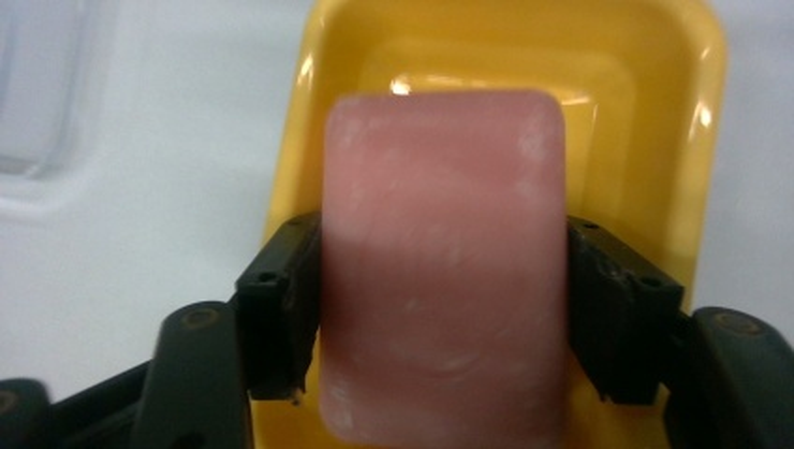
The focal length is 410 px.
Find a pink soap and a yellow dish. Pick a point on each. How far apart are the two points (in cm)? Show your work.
Pink soap: at (444, 262), depth: about 7.2 cm
Yellow dish: at (658, 103), depth: about 9.1 cm
Difference across the image: about 6.1 cm
Depth difference = 9.1 - 7.2 = 1.9 cm
Distance = sqrt(difference across the image^2 + depth difference^2) = sqrt(6.1^2 + 1.9^2) = 6.4 cm
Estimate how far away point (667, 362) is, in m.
0.067
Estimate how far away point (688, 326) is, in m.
0.064
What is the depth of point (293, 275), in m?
0.068
